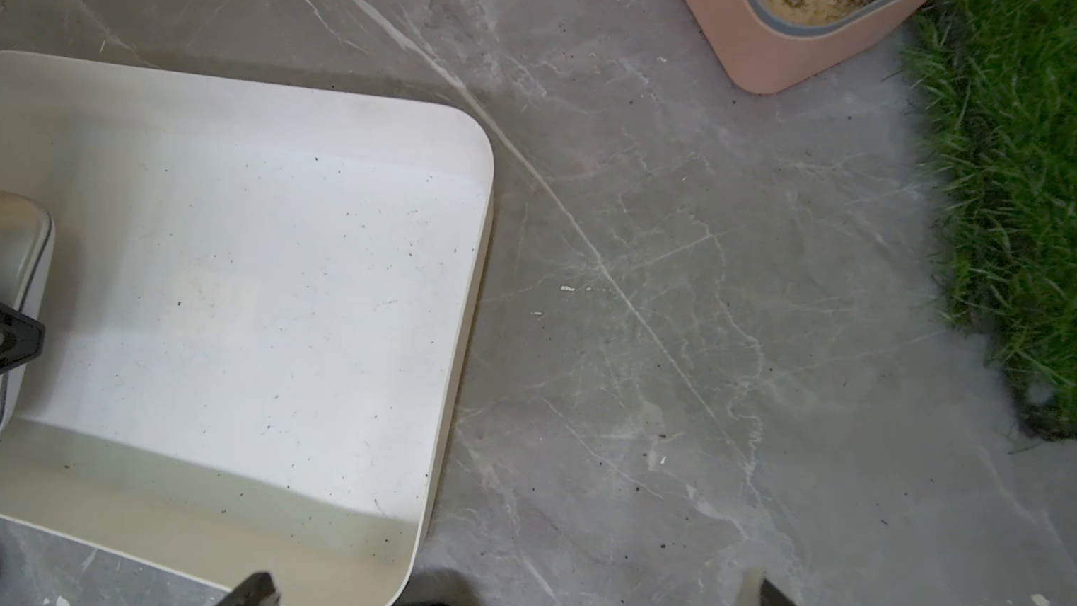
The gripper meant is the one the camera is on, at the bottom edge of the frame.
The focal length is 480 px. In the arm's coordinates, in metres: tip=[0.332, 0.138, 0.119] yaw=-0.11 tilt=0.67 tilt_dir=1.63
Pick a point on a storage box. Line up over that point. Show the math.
Storage box: pixel (245, 313)
Spot straight below the gripper: (525, 507)
Gap right in the picture ≈ -0.138 m
Gap up in the picture ≈ 0.082 m
Picture right, in the arm's axes = (cos(yaw), sin(yaw)) = (cos(-0.11), sin(-0.11)) = (0.994, -0.110)
Picture up, in the arm's axes = (-sin(yaw), cos(yaw)) = (0.110, 0.994)
Move = gap right * picture right + gap up * picture up = -0.138 * (0.994, -0.110) + 0.082 * (0.110, 0.994) = (-0.128, 0.097) m
Goal = tip + move = (0.332, 0.138) + (-0.128, 0.097) = (0.204, 0.235) m
Length of the move = sqrt((-0.128)^2 + 0.097^2) = 0.161 m
Lined up before the move (within 0.02 m)? 0.161 >= 0.02, so no
